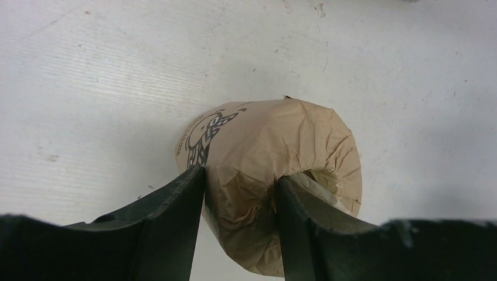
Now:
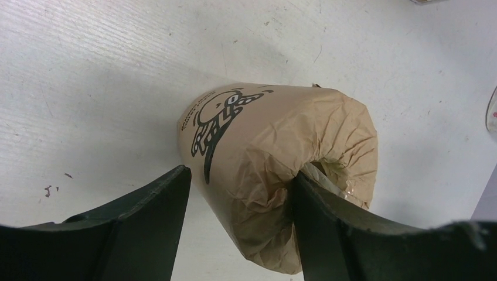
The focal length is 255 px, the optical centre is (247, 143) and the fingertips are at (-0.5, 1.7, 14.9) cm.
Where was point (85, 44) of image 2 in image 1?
[152, 94]
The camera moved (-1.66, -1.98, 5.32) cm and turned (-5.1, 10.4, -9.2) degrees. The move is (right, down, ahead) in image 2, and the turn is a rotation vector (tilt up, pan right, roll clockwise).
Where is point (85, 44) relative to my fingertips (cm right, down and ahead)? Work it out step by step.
Match in image 1: (152, 94)
Lens distortion: small, but the parallax is too slight for a reliable depth
Depth by eye ≈ 16.3 cm
Right of the camera ≈ -10.5 cm
Down from the camera ≈ -6.4 cm
Offset = (right, down, depth) - fingertips = (-10.5, -6.4, 16.3) - (-0.5, 1.7, 14.9) = (-10.0, -8.1, 1.4) cm
Between the fingers? no
